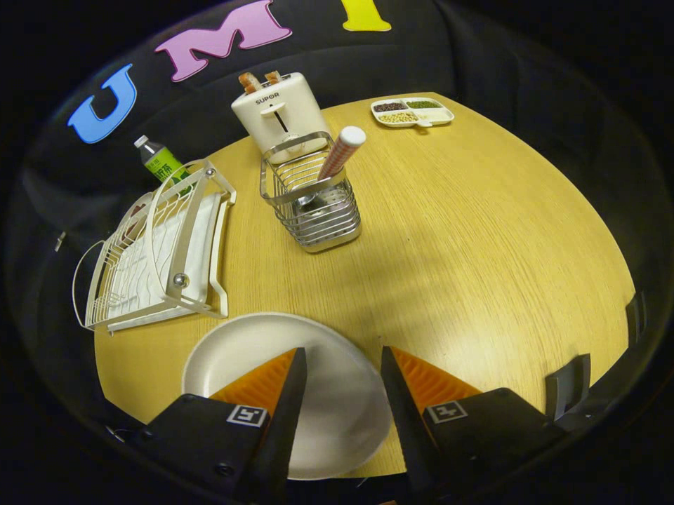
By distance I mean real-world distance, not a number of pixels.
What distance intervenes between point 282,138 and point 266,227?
164 millimetres

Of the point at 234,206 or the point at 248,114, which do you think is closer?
the point at 248,114

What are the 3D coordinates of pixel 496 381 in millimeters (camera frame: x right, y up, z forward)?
(135, -124, 128)

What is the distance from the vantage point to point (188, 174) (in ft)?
1.28

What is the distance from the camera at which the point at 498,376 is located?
0.427ft

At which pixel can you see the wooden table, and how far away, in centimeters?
[486,231], 20.4 centimeters

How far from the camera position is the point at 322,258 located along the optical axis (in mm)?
242

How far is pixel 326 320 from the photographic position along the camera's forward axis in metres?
0.20

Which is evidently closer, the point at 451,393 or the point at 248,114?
the point at 451,393

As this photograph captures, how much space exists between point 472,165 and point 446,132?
10.8 centimetres

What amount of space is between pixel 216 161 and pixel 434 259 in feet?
1.76

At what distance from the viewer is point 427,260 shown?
208mm

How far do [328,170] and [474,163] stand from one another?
0.24 m

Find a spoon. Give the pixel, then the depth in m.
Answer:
[338,158], 0.128 m

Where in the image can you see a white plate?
(254,346)

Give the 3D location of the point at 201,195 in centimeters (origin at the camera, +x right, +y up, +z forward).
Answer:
(-18.5, 9.1, 26.6)

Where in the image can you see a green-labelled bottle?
(161,163)

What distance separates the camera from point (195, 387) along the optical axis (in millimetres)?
167

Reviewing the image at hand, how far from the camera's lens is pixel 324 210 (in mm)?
225

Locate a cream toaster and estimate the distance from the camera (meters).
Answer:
(277, 109), 0.251 meters

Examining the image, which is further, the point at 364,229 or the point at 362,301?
the point at 364,229

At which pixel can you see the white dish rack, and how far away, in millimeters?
(159, 252), 327 millimeters

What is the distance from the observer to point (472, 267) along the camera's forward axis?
0.625ft
